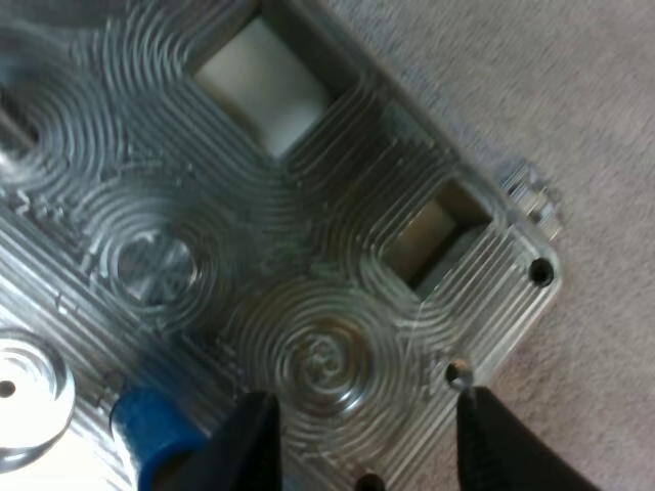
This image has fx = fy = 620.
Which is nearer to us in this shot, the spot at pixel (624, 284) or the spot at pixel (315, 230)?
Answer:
Weighing the spot at pixel (624, 284) against the spot at pixel (315, 230) for camera distance, the nearer is the spot at pixel (315, 230).
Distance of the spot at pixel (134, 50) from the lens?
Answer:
The depth of the spot at pixel (134, 50) is 182 mm.
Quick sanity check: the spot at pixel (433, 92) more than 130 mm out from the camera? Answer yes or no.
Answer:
yes
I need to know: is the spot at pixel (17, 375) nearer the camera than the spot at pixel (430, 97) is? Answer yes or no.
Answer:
yes
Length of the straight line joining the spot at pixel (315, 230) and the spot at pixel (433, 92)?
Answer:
Taking depth into account, the spot at pixel (315, 230) and the spot at pixel (433, 92) are 112 mm apart.
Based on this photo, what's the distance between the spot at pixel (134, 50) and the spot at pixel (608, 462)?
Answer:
A string stretched from the spot at pixel (134, 50) to the spot at pixel (608, 462) would measure 268 mm.
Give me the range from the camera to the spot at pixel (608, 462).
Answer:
The camera depth at the spot at pixel (608, 462) is 295 mm.
